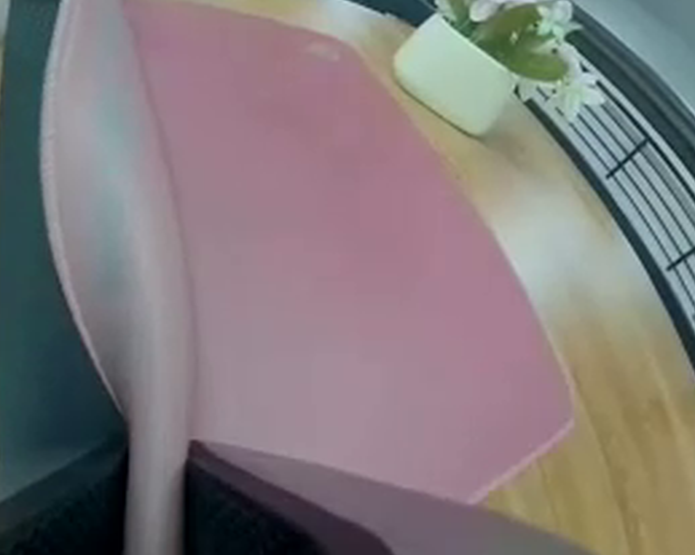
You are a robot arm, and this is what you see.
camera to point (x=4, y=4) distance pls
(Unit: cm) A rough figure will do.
Point (x=4, y=4) sits about 16 centimetres away.
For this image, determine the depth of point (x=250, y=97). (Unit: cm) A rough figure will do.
It's roughly 25 centimetres from the lens.
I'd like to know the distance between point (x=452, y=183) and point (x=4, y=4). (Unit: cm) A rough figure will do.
They're about 36 centimetres apart.
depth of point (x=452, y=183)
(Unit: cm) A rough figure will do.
The camera is 35 centimetres from point (x=452, y=183).
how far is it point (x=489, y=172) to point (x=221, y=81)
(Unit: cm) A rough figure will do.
Somewhere around 28 centimetres.
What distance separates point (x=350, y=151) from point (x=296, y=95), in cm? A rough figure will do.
Estimated: 6 centimetres.
